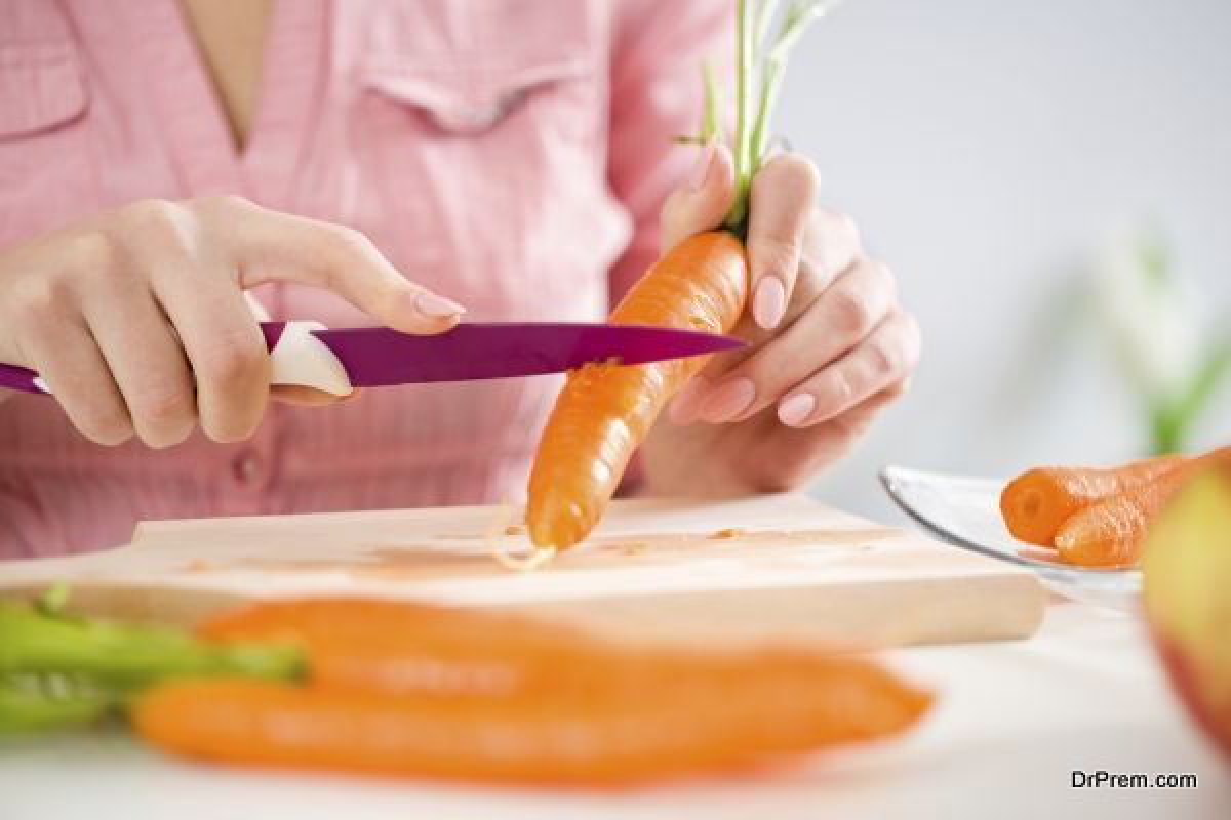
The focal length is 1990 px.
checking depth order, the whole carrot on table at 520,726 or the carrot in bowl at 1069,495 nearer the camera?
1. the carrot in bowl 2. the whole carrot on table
2
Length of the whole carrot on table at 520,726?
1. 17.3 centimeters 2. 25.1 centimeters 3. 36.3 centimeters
1
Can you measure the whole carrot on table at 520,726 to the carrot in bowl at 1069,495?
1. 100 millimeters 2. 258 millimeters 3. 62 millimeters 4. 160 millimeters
2
